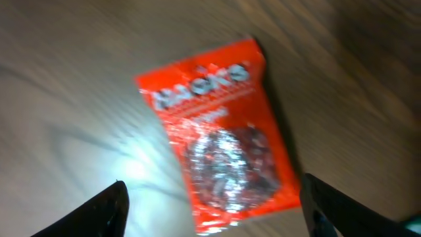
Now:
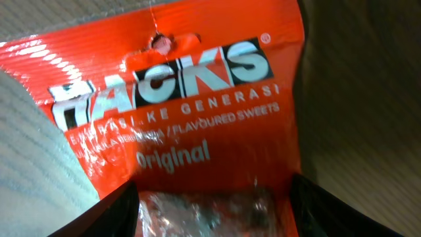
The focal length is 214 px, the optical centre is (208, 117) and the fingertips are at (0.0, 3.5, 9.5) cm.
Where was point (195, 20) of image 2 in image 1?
[213, 58]
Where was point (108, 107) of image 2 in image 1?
[180, 98]
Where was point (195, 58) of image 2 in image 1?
[214, 73]
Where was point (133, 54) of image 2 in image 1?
[186, 75]
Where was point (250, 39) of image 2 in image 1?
[237, 63]
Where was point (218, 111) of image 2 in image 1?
[228, 94]
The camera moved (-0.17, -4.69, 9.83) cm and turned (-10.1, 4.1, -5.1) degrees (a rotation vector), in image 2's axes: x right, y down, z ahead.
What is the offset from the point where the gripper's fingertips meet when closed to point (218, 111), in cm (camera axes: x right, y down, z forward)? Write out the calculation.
Match in image 1: (228, 94)
Lens distortion: small
Without the rotation = (228, 94) rotated by (10.1, -4.1, 5.1) degrees = (217, 56)
Parallax in y = 56 - 111 = -55 px
Pixels from centre = 56 - 117 = -61 px
Depth = (focal length · move down - pixels from centre · move ahead) / parallax = (214 · (-4.69) - (-61) · 9.83) / (-55) = (-1003.66 - (-599.63)) / (-55) = -404.03 / (-55) = 7.3 cm
Right of the camera = (x - centre x) · depth / focal length = (218 - 208) · 7.3 / 214 = 0.3 cm
Down from the camera = (y - centre y) · depth / focal length = (111 - 117) · 7.3 / 214 = -0.2 cm
From the fingertips = (right, down, depth) - fingertips = (0.3, -0.2, 7.3) - (0.0, 3.5, 9.5) = (0.3, -3.7, -2.2) cm
Would the fingertips close on that exact spot? no
